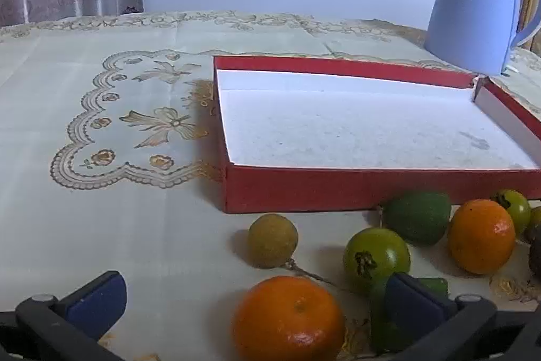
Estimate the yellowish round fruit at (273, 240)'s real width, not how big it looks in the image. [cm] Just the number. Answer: 2.6
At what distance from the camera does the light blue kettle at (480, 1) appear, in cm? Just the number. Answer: 50.5
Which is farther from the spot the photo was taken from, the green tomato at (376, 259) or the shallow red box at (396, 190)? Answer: shallow red box
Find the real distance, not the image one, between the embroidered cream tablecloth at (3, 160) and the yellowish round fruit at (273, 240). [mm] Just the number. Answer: 218
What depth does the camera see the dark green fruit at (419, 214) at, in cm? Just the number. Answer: 21.7
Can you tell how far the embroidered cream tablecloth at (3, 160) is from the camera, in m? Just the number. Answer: 0.258
